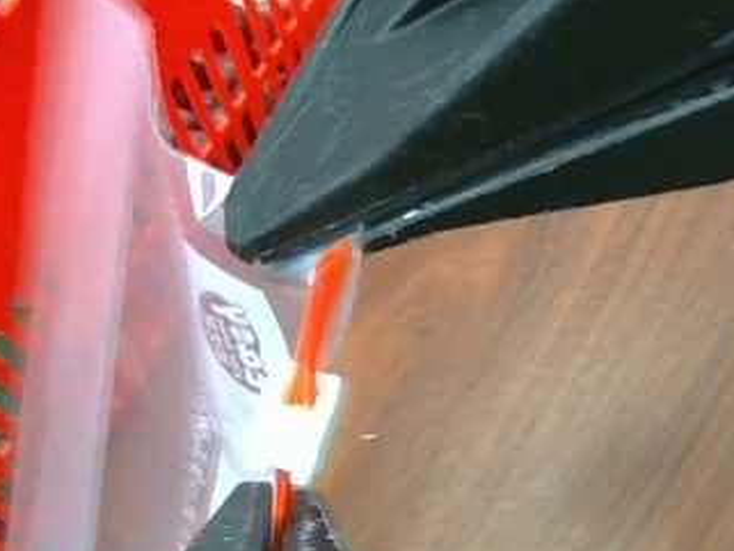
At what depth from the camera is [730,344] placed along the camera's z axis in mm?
357

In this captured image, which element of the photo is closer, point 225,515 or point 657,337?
point 225,515

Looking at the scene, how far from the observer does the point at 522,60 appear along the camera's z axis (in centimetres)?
10.6

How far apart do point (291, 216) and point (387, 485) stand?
0.249 m

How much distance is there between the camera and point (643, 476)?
33.4 centimetres

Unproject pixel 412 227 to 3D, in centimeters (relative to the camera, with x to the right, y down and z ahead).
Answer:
(0.6, -0.7, 12.8)

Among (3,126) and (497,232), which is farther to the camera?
(497,232)

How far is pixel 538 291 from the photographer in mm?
391

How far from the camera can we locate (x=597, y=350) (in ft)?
1.208

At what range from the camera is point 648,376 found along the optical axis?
35.7 centimetres

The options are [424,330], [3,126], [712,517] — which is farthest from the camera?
[424,330]

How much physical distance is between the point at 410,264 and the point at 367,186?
0.294 meters

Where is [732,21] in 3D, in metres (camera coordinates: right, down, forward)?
(0.041, -0.028, 0.104)

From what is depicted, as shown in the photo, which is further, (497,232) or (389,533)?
(497,232)

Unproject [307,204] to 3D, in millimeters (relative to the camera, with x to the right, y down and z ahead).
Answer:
(-8, -9, 123)

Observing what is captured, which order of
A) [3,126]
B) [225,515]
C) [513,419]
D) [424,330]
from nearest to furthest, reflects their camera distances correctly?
[225,515] < [3,126] < [513,419] < [424,330]

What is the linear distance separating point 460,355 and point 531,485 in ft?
0.217

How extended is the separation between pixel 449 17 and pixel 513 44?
20 millimetres

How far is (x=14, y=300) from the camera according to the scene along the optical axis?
30.5 centimetres

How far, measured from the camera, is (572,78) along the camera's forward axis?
4.29 inches

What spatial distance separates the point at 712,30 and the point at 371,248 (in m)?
0.052

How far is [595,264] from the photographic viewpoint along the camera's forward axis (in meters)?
0.393

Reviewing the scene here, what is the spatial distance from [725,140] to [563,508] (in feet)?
0.790
